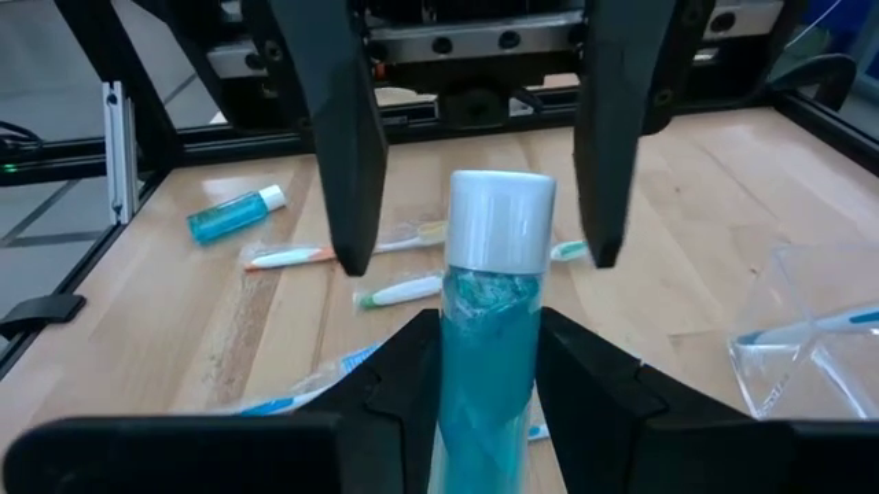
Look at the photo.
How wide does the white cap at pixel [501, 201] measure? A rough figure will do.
Around 2 cm, I'd say.

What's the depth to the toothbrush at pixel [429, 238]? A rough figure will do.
The toothbrush at pixel [429, 238] sits about 39 cm away.

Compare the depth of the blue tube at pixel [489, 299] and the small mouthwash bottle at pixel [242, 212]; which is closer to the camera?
That would be the blue tube.

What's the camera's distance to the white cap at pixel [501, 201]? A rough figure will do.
It's about 9 cm away.

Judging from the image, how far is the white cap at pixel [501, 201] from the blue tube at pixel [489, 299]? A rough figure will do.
The distance is about 2 cm.

